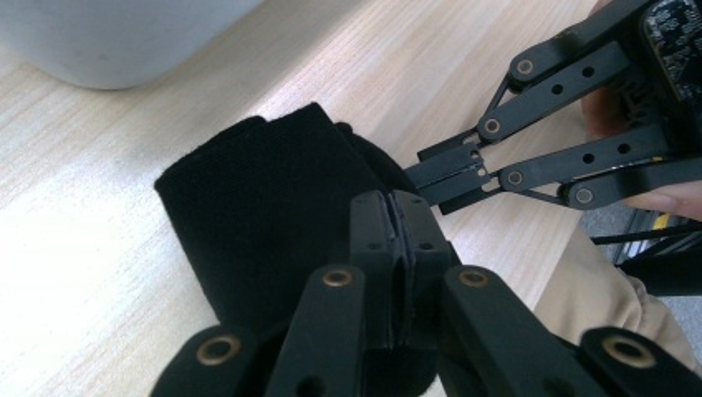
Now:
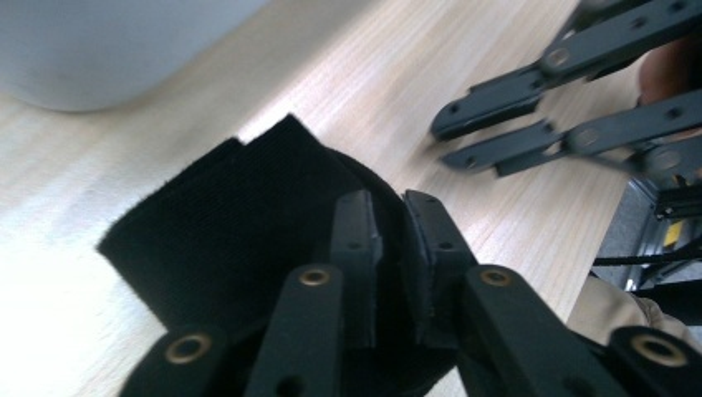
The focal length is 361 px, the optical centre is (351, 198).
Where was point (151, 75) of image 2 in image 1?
[172, 57]
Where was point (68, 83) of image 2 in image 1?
[104, 62]
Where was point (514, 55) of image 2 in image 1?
[503, 45]
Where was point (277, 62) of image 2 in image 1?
[283, 47]
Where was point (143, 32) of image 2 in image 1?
[170, 18]
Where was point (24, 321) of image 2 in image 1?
[63, 273]
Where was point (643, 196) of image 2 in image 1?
hidden
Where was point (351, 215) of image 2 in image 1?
moved
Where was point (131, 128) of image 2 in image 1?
[153, 105]
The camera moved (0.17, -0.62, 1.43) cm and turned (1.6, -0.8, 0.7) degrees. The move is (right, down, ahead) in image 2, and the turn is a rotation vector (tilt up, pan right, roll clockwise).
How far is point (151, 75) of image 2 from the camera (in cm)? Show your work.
In image 1: (172, 57)
Lens distortion: small
With the camera's turn undone = (172, 57) rotated by (-1.6, 0.8, -0.7) degrees = (178, 72)
Disparity in x = 178 - 151 = 27 px
Pixels from centre = 178 - 351 = -173 px
Depth = (focal length * move right - pixels from centre * move ahead) / disparity = (361 * 0.17 - (-173) * 1.43) / 27 = (61.37 - (-247.39)) / 27 = 308.76 / 27 = 11.4 cm
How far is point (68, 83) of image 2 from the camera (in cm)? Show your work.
In image 1: (104, 62)
Lens distortion: small
With the camera's turn undone = (104, 62) rotated by (-1.6, 0.8, -0.7) degrees = (112, 78)
Disparity in x = 112 - 68 = 44 px
Pixels from centre = 112 - 351 = -239 px
Depth = (focal length * move right - pixels from centre * move ahead) / disparity = (361 * 0.17 - (-239) * 1.43) / 44 = (61.37 - (-341.77)) / 44 = 403.14 / 44 = 9.2 cm
